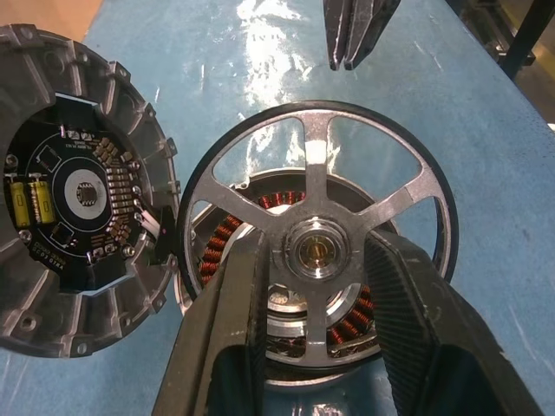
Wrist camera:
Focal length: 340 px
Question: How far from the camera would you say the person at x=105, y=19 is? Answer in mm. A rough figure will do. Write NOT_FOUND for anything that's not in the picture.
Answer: NOT_FOUND

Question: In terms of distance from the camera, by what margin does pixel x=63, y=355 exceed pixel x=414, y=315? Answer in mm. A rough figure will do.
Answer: 21

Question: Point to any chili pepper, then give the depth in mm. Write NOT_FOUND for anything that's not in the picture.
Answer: NOT_FOUND

